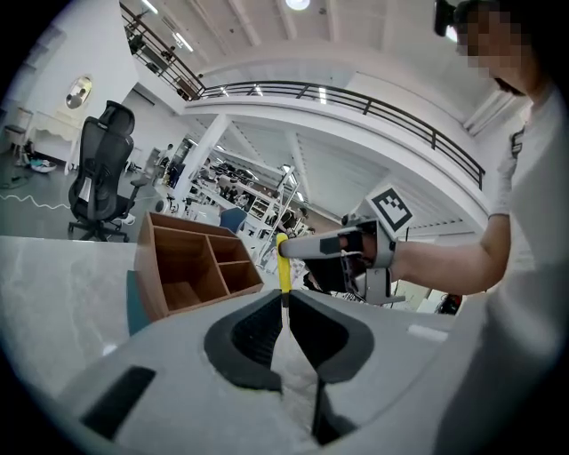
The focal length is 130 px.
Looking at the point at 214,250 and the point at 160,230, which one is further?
the point at 214,250

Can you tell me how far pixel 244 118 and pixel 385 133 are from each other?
2.49m

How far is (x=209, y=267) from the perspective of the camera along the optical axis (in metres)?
0.20

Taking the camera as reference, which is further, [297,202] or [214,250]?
[297,202]

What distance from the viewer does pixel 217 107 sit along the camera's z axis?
7.818 ft

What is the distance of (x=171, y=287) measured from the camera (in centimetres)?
18.5

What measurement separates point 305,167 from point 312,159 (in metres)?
0.61

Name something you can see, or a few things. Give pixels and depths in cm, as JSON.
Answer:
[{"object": "wooden box", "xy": [192, 266], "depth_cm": 22.0}, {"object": "yellow bar", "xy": [283, 266], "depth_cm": 17.3}]

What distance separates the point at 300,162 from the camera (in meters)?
3.30

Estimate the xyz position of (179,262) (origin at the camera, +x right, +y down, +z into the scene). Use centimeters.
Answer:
(-18.3, 6.9, 19.4)

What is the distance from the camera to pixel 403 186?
2042 millimetres

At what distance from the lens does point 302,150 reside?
2930 millimetres

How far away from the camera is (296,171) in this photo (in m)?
3.88

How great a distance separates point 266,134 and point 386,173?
2.83 meters

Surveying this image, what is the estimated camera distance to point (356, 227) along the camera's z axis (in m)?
0.16

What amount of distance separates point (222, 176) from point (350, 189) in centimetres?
318.3

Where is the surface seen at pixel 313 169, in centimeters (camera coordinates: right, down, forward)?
(81.6, -150.3, 354.0)

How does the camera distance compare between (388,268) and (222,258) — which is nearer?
(388,268)
